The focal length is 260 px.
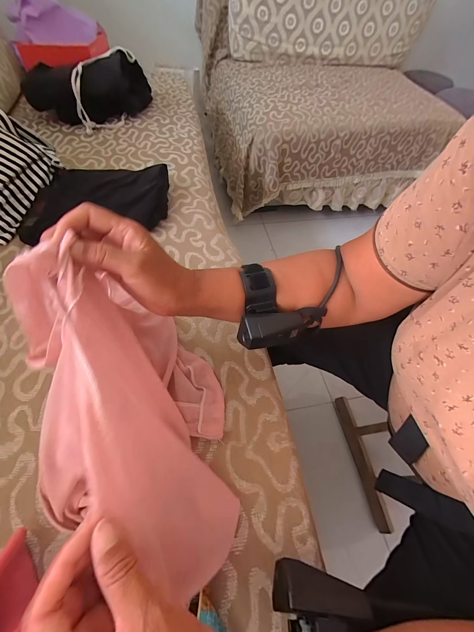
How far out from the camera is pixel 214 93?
41.69 inches

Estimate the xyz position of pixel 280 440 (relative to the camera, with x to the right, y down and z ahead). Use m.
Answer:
(0.053, 0.153, 0.337)

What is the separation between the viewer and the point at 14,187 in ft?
1.53

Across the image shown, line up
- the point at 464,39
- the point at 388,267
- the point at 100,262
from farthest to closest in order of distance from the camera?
the point at 464,39
the point at 388,267
the point at 100,262

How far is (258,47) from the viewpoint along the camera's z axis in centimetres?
94.7

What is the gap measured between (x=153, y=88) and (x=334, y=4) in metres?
0.80

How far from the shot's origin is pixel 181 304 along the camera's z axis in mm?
266

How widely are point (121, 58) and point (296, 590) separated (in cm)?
103.7

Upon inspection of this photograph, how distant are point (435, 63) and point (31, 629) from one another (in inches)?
78.06

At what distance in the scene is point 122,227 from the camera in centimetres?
23.9

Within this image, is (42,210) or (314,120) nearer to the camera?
(42,210)

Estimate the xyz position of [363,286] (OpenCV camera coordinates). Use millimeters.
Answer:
(142, -36, 300)

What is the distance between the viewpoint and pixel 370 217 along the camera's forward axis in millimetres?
1158

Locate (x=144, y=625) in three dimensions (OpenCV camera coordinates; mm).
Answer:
(-49, 163, 148)

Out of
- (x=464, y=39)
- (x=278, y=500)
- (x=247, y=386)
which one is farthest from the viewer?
(x=464, y=39)

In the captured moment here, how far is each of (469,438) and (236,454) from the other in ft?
0.73

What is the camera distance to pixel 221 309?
0.29 m

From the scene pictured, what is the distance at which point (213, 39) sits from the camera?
37.17 inches

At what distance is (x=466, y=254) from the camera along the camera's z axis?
0.22 metres

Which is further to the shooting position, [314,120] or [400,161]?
[400,161]

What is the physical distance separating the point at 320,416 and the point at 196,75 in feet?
4.58

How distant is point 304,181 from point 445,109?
0.57 meters

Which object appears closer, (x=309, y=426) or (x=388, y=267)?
(x=388, y=267)
